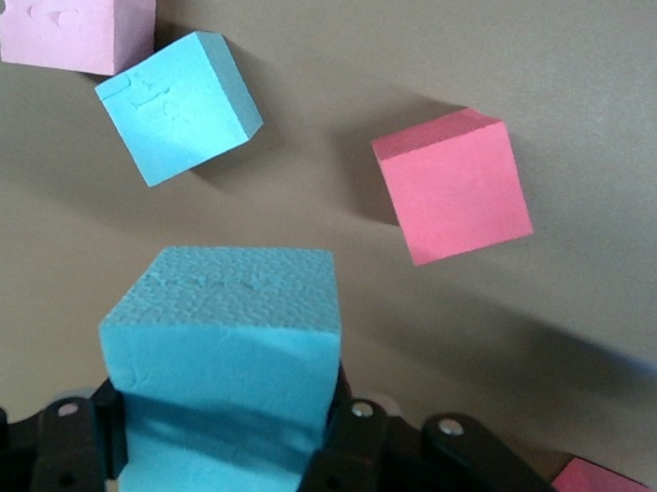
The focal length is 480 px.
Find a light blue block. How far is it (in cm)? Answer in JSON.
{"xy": [217, 332], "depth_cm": 11.3}
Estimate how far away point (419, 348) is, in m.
0.33
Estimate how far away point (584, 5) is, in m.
0.25
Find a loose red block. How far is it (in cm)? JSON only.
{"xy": [454, 186], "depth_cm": 23.2}
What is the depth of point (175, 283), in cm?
13.7
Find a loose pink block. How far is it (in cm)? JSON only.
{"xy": [68, 4], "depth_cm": 23.3}
